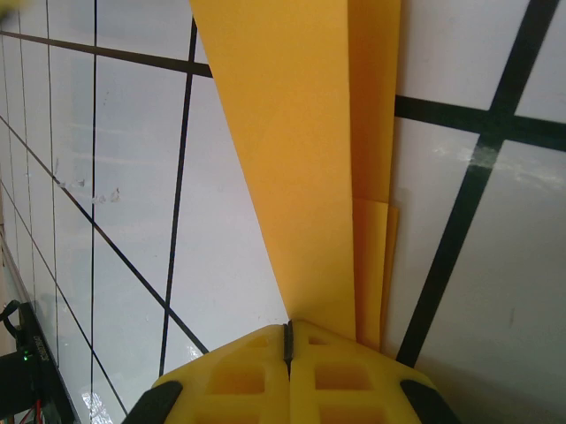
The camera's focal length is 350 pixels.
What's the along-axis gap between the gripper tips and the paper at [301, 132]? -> 0.7 centimetres.
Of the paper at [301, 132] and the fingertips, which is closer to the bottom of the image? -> The fingertips.
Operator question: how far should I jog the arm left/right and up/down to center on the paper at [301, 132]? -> Right 0.2 centimetres; up 5.5 centimetres.
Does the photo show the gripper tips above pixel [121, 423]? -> Yes.
